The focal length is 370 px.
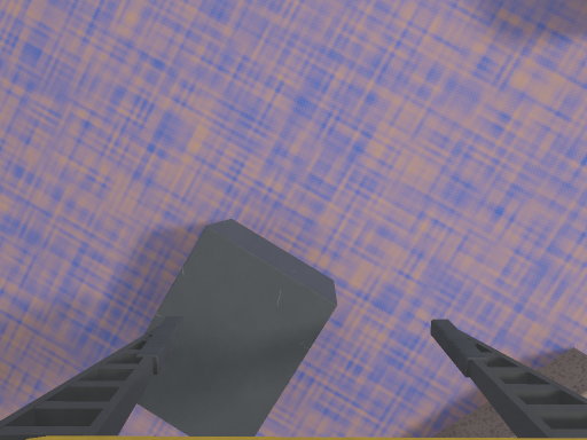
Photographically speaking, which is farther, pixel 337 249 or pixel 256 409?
pixel 337 249

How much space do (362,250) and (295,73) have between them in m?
0.123

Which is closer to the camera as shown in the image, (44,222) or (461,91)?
(461,91)

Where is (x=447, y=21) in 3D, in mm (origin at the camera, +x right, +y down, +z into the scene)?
(96, -124, 229)

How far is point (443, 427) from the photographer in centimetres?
24.8

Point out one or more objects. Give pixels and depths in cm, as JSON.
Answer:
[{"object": "box", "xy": [236, 332], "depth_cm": 19.5}]

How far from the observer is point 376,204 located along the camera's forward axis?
241 millimetres

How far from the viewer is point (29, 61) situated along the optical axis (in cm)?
25.1

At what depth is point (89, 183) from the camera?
254 millimetres

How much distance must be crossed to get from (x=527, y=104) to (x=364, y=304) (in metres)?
0.162

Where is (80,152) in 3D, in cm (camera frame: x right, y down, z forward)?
(-14.6, -4.6, 25.3)

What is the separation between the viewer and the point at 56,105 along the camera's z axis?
0.826 feet

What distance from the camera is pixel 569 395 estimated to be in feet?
0.364

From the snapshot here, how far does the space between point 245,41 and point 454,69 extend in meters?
0.134

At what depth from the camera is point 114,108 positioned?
0.817 ft

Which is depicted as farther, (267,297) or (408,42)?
(408,42)

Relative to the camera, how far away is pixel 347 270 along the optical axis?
0.804ft

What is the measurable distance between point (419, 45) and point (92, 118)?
22.0cm
